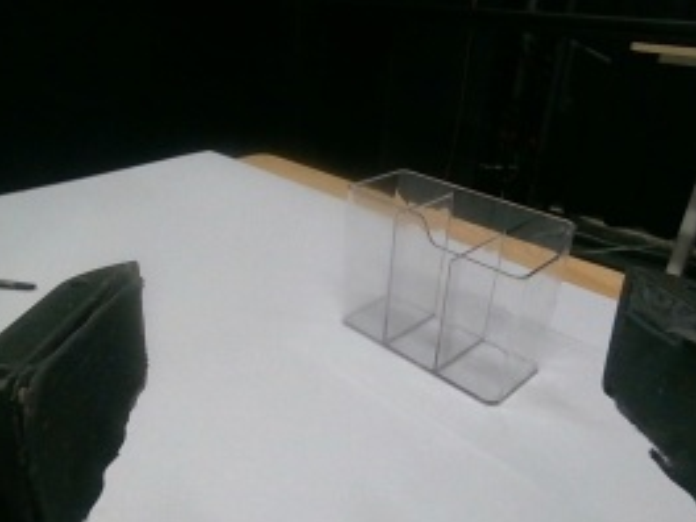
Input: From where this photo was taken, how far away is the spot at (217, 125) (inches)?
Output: 52 in
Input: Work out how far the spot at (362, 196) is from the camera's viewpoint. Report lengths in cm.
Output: 36 cm
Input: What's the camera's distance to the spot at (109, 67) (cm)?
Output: 106 cm
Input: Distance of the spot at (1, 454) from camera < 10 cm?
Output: yes
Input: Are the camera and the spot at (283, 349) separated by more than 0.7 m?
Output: no
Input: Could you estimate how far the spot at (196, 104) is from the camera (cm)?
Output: 125 cm
